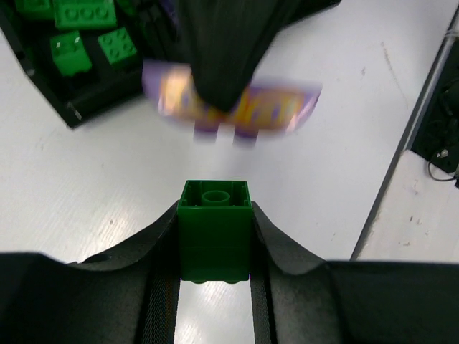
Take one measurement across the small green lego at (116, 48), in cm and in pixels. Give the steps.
Physical size ≈ 3.2 cm
Opposite edges: (105, 55), (131, 41)
Size in the image = √((131 - 105)² + (55 - 41)²) = 30 px
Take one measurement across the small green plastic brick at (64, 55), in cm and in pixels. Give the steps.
Physical size ≈ 3.2 cm
Opposite edges: (53, 59), (84, 49)
Size in the image = √((84 - 53)² + (59 - 49)²) = 33 px
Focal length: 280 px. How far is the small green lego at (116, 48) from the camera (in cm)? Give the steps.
Distance from the camera = focal length · physical size / size in the image = 280 · 3.2 / 30 = 29.9 cm
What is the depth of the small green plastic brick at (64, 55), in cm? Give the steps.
Distance from the camera = focal length · physical size / size in the image = 280 · 3.2 / 33 = 27.2 cm
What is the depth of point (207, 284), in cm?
32.3
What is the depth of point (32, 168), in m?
0.300
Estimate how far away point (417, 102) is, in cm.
40.0
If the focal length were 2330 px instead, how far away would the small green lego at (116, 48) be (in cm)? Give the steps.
Distance from the camera = focal length · physical size / size in the image = 2330 · 3.2 / 30 = 248.5 cm
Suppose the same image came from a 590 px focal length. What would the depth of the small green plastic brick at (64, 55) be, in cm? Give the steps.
Distance from the camera = focal length · physical size / size in the image = 590 · 3.2 / 33 = 57.2 cm
